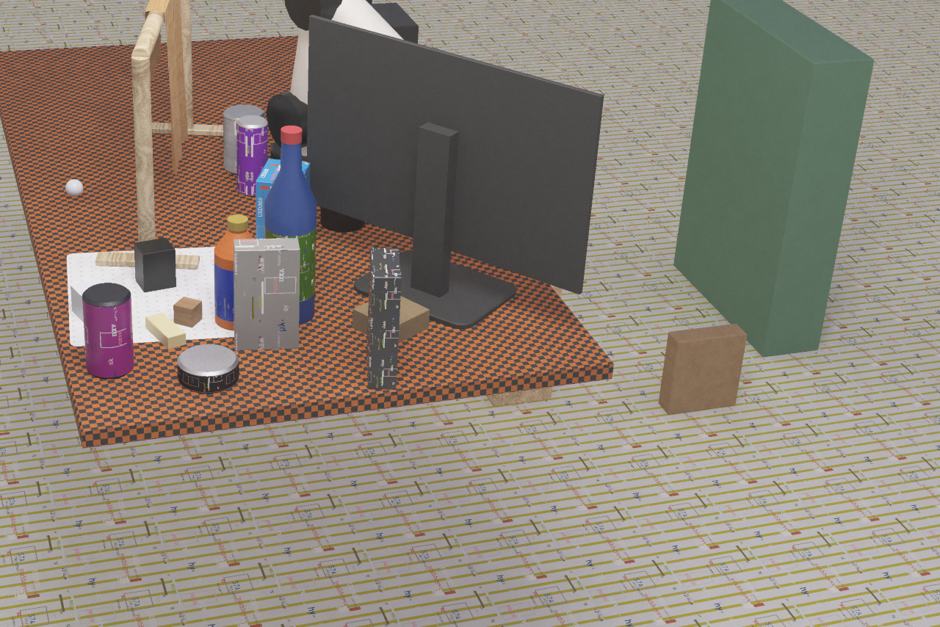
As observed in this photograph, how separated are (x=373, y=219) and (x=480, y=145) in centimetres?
25.8

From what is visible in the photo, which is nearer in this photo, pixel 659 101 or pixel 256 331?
pixel 256 331

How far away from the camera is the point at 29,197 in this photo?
273.9cm

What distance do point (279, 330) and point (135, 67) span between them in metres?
0.451

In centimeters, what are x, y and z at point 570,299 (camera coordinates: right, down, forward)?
(26.9, -3.6, 431.1)

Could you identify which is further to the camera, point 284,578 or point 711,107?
point 711,107

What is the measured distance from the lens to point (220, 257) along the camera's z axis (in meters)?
2.336

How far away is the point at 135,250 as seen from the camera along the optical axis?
8.105 feet

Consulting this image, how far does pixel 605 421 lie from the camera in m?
3.787

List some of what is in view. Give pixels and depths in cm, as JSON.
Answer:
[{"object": "ball", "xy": [74, 188], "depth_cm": 273.6}, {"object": "can", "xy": [208, 368], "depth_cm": 222.0}]

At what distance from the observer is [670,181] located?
5.046m

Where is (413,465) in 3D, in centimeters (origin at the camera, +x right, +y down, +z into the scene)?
(-12.7, 33.9, 357.5)

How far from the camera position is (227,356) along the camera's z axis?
2.252 meters

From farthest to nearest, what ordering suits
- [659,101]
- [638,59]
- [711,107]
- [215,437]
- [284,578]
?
[638,59] → [659,101] → [711,107] → [215,437] → [284,578]

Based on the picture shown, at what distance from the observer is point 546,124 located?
7.548ft

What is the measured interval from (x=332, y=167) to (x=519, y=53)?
11.649 ft

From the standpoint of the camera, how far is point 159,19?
2516mm

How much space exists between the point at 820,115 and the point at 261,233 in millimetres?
1753
